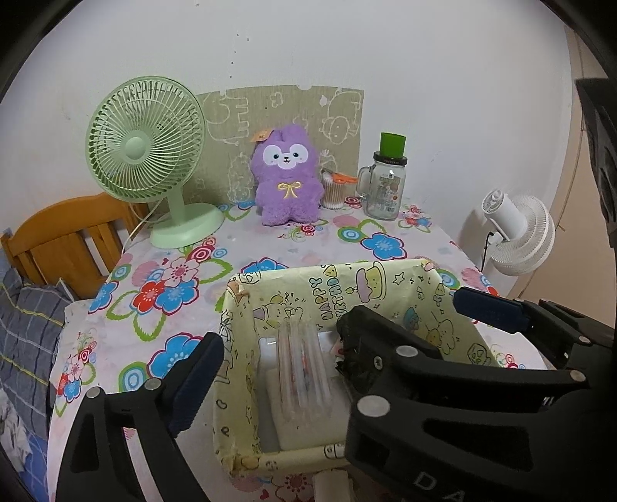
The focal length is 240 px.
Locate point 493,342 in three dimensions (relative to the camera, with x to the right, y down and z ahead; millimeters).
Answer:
(251, 100, 245)

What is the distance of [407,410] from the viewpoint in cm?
4.7

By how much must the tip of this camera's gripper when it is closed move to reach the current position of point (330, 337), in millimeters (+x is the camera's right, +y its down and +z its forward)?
(21, 38, 117)

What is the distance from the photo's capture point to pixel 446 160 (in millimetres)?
561

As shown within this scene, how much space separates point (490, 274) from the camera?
93.6cm

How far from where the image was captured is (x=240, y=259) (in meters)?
0.378

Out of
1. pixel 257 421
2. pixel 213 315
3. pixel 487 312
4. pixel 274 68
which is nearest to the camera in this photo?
pixel 487 312

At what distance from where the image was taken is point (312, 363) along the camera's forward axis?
185mm

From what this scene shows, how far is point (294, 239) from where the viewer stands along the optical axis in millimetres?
426

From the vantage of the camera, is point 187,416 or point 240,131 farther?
point 240,131

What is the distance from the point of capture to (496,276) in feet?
3.143

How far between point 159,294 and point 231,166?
344mm

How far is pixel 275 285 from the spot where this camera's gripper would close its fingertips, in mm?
83

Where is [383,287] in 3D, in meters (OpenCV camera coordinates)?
(0.072, 0.018, 0.228)

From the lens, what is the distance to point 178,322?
10.71 inches

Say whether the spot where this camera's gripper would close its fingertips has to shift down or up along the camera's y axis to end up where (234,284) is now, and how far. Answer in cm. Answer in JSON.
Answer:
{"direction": "up", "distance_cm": 2.2}

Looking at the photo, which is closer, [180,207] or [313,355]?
[313,355]

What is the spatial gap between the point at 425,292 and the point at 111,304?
0.445m

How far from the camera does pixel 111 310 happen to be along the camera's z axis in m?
0.273

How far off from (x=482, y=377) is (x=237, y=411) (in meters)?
0.134

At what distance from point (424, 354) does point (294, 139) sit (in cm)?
48.8

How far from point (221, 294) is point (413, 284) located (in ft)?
0.812

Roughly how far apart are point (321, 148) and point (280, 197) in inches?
7.44

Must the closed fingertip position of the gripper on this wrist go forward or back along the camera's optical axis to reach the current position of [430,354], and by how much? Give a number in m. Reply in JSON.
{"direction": "back", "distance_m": 0.064}

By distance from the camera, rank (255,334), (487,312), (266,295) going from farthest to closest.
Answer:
(255,334)
(266,295)
(487,312)

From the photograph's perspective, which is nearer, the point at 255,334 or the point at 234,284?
the point at 234,284

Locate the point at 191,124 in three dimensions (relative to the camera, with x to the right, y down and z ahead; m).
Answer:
(-0.176, -0.213, 0.270)
